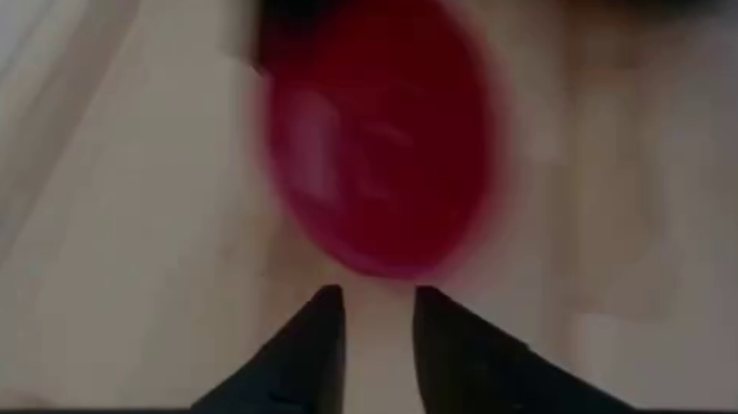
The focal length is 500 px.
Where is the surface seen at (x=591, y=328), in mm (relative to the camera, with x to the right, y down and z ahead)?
(99, 55, 227)

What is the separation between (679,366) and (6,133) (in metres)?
0.33

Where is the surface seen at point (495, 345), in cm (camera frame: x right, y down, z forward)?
(2.0, 2.2, 7.8)

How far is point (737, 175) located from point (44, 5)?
1.307 ft

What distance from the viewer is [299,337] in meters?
0.08

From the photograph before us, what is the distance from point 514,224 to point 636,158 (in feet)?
0.29

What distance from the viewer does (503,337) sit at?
8.2 cm

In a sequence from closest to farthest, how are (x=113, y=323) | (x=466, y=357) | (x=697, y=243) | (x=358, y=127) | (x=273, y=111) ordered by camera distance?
(x=466, y=357)
(x=273, y=111)
(x=358, y=127)
(x=113, y=323)
(x=697, y=243)

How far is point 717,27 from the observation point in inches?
13.48

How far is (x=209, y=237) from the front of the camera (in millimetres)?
224

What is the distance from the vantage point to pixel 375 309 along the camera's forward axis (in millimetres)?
217

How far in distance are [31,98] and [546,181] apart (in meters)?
0.27

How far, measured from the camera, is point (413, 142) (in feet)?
0.60

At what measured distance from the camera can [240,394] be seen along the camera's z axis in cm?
6.0

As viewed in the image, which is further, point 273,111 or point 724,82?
point 724,82

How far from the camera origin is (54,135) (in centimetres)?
23.9

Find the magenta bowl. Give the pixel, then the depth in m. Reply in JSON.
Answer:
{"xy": [378, 121], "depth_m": 0.178}

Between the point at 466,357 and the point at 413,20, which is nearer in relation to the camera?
the point at 466,357
